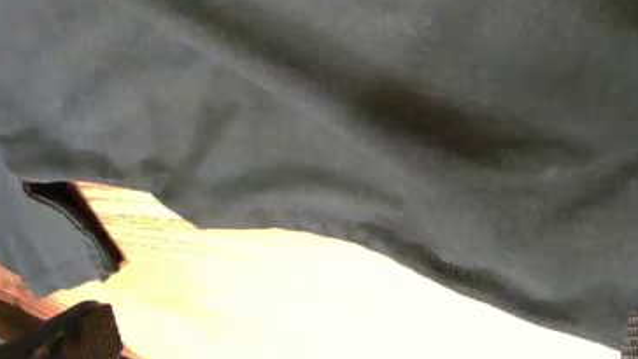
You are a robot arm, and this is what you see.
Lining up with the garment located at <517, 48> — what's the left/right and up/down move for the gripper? Right 4.0 centimeters, up 2.6 centimeters
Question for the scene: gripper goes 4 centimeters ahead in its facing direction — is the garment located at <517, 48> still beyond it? Yes
